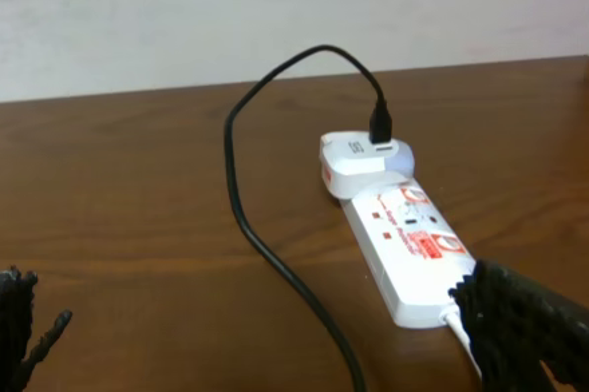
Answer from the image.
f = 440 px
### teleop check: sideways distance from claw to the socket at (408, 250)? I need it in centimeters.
Maybe 11.7 cm right.

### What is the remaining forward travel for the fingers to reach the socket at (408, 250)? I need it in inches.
Looks like 6.7 in.

